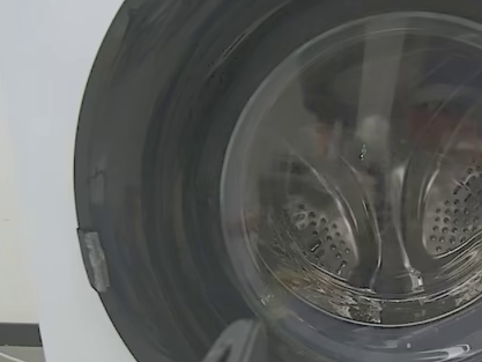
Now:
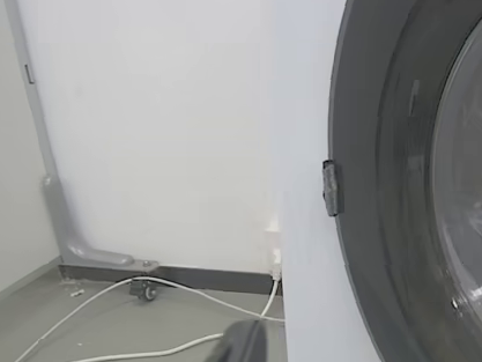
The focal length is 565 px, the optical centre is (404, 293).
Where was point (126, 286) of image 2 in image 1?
out of view
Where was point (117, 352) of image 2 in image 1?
out of view
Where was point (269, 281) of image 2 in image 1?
hidden
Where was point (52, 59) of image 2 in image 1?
out of view
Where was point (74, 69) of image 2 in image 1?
out of view
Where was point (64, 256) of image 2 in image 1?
out of view
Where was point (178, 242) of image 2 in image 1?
out of view
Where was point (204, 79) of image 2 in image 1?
out of view
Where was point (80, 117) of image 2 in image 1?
out of view
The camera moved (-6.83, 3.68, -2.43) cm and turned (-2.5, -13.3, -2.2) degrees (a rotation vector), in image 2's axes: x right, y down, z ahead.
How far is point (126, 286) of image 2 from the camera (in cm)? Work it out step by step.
In image 1: out of view, so can't triangulate
Depth ≈ 128.1 cm
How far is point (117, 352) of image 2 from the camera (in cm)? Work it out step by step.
In image 1: out of view, so can't triangulate
Depth ≈ 105.3 cm
